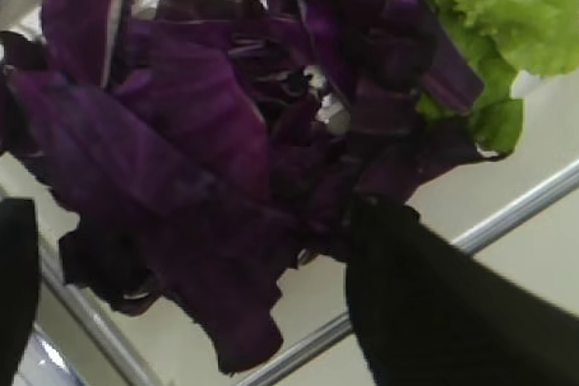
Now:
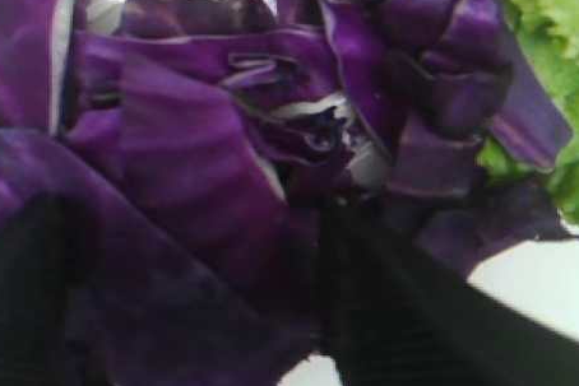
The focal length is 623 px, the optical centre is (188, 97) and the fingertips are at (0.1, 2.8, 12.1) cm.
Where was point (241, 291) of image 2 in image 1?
[238, 188]
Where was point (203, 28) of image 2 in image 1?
[214, 16]
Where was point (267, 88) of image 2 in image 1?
[260, 60]
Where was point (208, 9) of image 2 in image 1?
[218, 3]
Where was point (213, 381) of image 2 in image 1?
[220, 257]
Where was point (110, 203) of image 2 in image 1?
[143, 134]
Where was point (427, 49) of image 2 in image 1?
[372, 26]
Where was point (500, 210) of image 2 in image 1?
[431, 142]
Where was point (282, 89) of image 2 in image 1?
[271, 62]
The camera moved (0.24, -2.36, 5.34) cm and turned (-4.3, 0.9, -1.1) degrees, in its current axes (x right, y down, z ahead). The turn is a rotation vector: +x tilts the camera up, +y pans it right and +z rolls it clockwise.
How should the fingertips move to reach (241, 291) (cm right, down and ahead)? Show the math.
Same point in image 1: (238, 188)
Lens distortion: small
Without the rotation = (238, 188) rotated by (4.3, -0.9, 1.1) degrees = (227, 141)
Parallax in y = 141 - 291 = -150 px
Pixels from centre = 141 - 97 = 44 px
Depth = (focal length * move down - pixels from centre * move ahead) / parallax = (623 * (-2.36) - 44 * 5.34) / (-150) = (-1470.28 - 234.96) / (-150) = -1705.24 / (-150) = 11.4 cm
Right of the camera = (x - centre x) * depth / focal length = (241 - 188) * 11.4 / 623 = 1.0 cm
Down from the camera = (y - centre y) * depth / focal length = (291 - 97) * 11.4 / 623 = 3.5 cm
From the fingertips = (right, down, depth) - fingertips = (1.0, 3.5, 11.4) - (0.1, 2.8, 12.1) = (0.9, 0.7, -0.7) cm
Between the fingers? yes
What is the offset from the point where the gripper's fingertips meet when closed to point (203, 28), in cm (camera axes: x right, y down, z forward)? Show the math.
Same point in image 1: (214, 16)
Lens distortion: small
Without the rotation = (214, 16) rotated by (4.3, -0.9, 1.1) degrees = (206, -32)
Parallax in y = -32 - 28 = -60 px
Pixels from centre = -32 - 97 = -129 px
Depth = (focal length * move down - pixels from centre * move ahead) / parallax = (623 * (-2.36) - (-129) * 5.34) / (-60) = (-1470.28 - (-688.86)) / (-60) = -781.42 / (-60) = 13.0 cm
Right of the camera = (x - centre x) * depth / focal length = (203 - 188) * 13.0 / 623 = 0.3 cm
Down from the camera = (y - centre y) * depth / focal length = (28 - 97) * 13.0 / 623 = -1.4 cm
From the fingertips = (right, down, depth) - fingertips = (0.3, -1.4, 13.0) - (0.1, 2.8, 12.1) = (0.2, -4.2, 0.9) cm
Between the fingers? no
